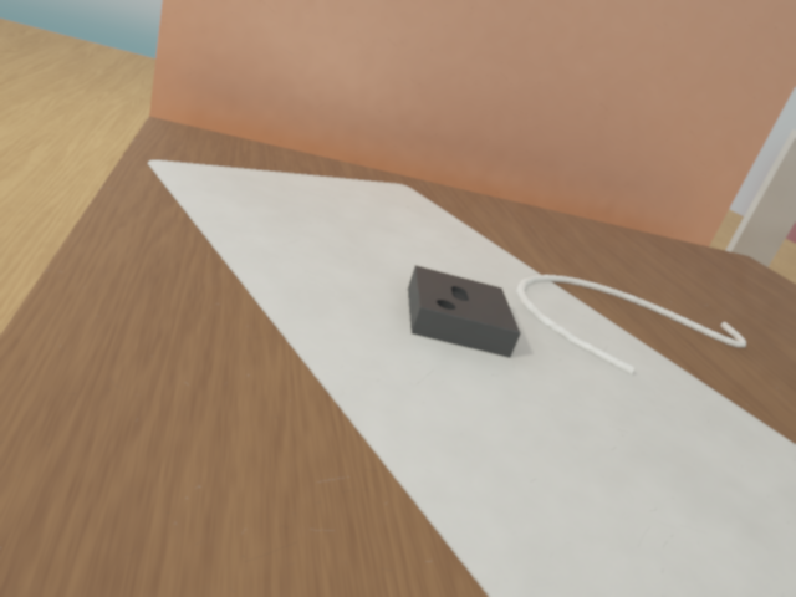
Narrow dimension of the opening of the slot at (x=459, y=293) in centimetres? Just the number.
1.3

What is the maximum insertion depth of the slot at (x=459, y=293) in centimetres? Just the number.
0.5

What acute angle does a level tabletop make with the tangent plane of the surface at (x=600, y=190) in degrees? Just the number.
90

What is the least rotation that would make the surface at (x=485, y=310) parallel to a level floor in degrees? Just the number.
0

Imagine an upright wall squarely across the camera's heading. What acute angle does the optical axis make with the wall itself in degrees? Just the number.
66

